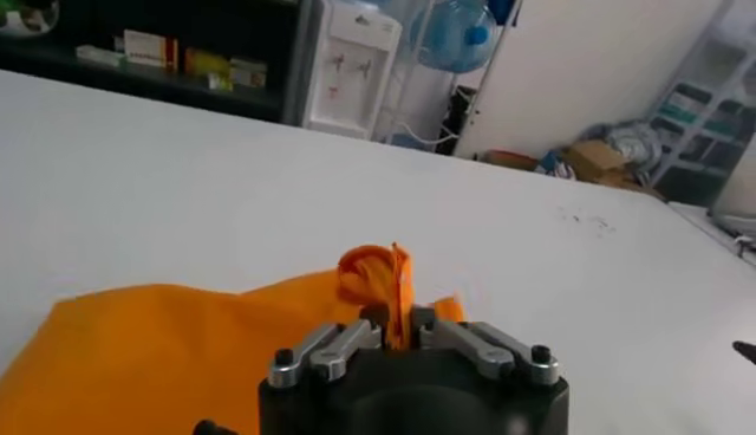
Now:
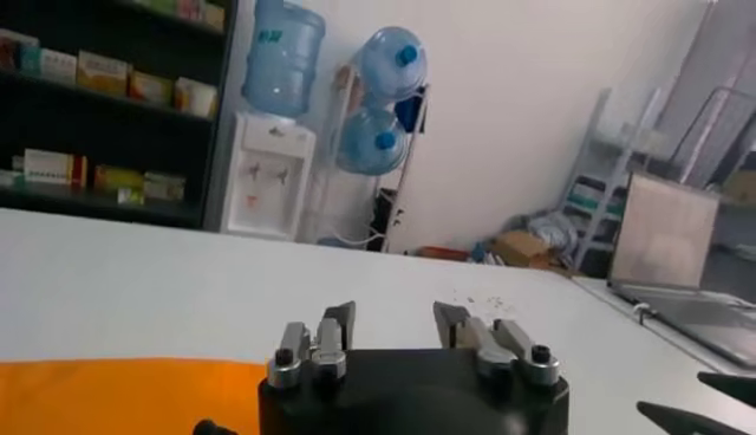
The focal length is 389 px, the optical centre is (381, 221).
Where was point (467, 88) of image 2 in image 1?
out of view
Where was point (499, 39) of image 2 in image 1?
out of view
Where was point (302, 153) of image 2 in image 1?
[387, 45]
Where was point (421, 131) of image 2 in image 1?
[513, 25]
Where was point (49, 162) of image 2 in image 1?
[145, 44]
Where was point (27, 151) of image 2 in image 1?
[126, 32]
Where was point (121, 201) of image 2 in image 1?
[212, 87]
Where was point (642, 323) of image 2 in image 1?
[740, 256]
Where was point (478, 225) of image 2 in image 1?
[554, 131]
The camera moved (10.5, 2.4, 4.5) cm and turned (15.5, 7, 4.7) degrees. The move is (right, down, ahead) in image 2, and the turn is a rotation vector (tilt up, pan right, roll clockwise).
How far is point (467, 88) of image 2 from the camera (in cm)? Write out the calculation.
Match in image 1: out of view, so can't triangulate
Estimated depth ≈ 204.7 cm
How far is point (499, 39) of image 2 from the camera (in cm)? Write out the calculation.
Match in image 1: out of view, so can't triangulate
Estimated depth ≈ 201.1 cm
